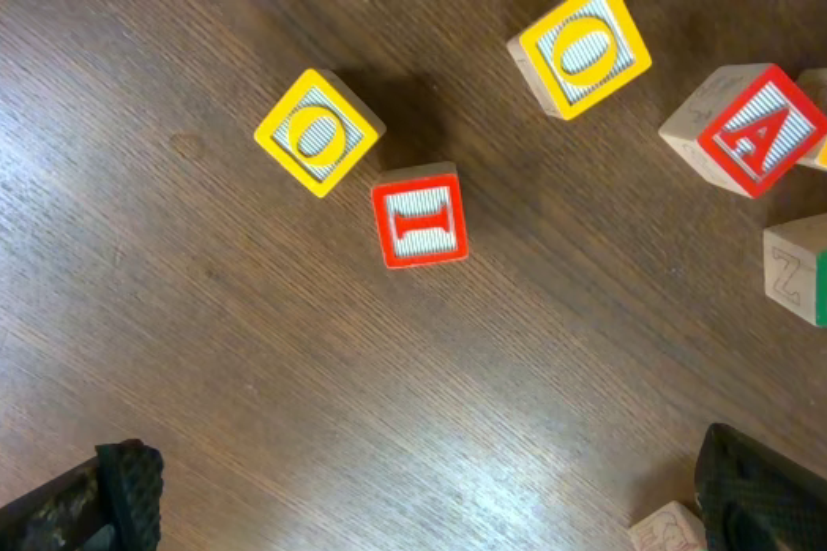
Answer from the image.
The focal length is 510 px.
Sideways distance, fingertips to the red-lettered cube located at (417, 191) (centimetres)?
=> Right by 0.2 centimeters.
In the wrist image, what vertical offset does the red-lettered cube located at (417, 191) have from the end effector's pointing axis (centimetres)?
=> Up by 2.5 centimeters.
